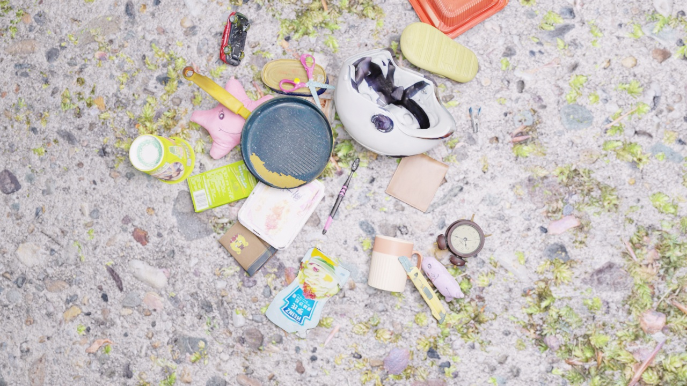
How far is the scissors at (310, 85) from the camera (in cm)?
106.8
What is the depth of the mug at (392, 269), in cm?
104.1
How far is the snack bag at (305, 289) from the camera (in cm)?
107.7
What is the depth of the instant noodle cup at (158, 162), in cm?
109.7
